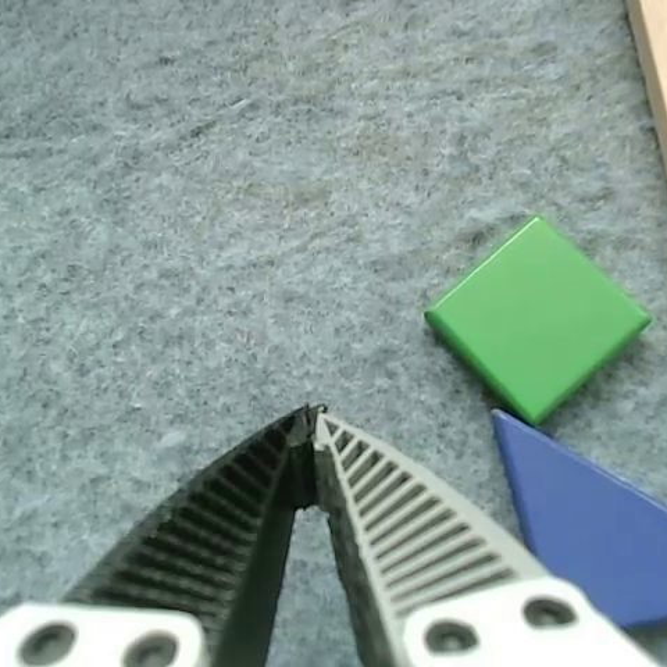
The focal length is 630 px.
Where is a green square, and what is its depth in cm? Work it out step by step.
Pixel: (535, 318)
Endpoints: (481, 374), (593, 262)
Span in the image = sqrt((593 - 481)^2 + (374 - 262)^2) = 158 px
Physical span ≈ 3.5 cm
Distance from the camera = focal length * physical span / span in the image = 630 * 3.5 / 158 = 14.0 cm
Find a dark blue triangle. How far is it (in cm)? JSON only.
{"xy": [644, 563], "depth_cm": 12.2}
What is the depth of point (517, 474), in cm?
13.1
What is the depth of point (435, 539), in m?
0.088
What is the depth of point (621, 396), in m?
0.140
